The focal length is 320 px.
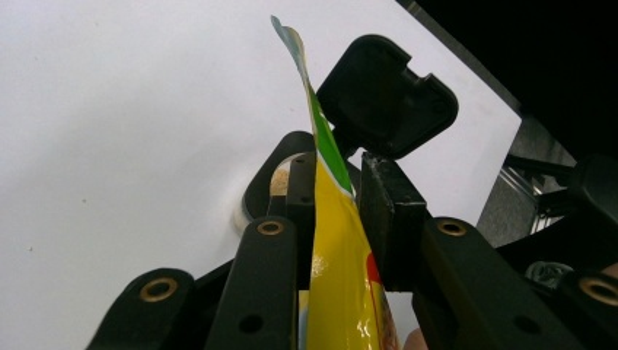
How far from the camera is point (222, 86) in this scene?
30.1 cm

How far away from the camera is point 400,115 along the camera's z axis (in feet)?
0.628

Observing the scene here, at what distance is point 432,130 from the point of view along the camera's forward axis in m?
0.187

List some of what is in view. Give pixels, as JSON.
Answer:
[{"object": "bag", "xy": [331, 279]}]

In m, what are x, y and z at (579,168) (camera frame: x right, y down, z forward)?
(0.302, -0.008, 0.350)

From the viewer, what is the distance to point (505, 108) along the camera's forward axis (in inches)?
16.94

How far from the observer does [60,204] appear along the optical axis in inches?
9.08

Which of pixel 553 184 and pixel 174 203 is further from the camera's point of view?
pixel 553 184

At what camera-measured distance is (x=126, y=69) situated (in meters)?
0.274

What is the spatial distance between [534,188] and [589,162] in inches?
48.71

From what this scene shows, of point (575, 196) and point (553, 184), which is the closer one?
point (575, 196)

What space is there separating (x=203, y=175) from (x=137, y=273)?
0.090 m

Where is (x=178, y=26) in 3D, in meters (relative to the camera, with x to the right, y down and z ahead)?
(-0.125, -0.142, 0.302)

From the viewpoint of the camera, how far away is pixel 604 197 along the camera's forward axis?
0.341 metres

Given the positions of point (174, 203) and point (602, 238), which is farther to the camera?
point (602, 238)

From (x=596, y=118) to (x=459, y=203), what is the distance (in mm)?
1148

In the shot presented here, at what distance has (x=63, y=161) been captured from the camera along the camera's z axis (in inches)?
9.41
